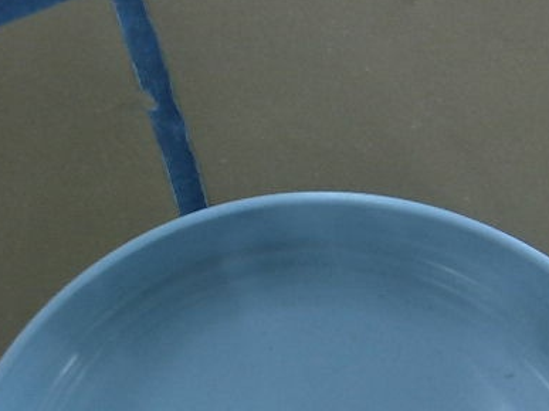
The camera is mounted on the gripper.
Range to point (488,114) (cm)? It's roughly 19.3cm from the lens.
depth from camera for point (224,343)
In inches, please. 7.2in from the camera.
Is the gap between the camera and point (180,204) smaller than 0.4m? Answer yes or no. yes
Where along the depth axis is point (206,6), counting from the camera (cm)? 20.1cm from the camera.
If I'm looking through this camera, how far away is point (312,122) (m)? I'd say 0.195m.
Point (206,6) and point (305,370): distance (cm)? I get 11.2cm.
